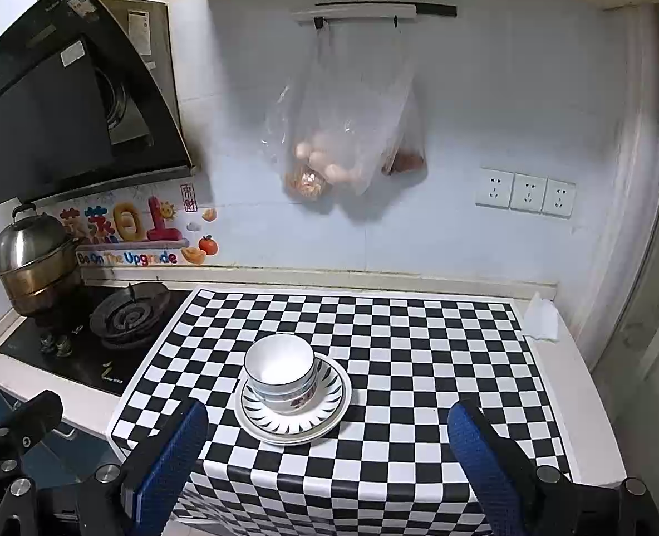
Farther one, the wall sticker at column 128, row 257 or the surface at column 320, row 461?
the wall sticker at column 128, row 257
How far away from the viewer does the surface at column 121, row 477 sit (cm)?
6.5 cm
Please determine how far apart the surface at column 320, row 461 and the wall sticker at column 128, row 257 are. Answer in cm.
89.9 cm
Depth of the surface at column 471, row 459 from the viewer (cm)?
8.8 cm
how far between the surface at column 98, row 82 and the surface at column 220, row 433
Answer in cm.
70.3 cm
